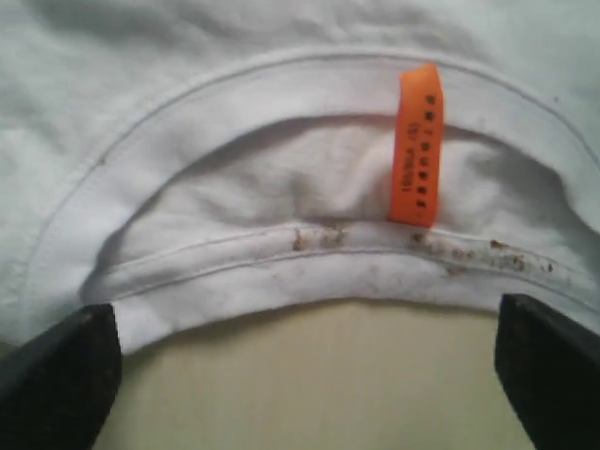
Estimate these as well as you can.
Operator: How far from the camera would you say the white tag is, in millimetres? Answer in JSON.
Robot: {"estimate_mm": null}
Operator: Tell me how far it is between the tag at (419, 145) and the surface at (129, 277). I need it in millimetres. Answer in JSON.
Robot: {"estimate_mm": 87}
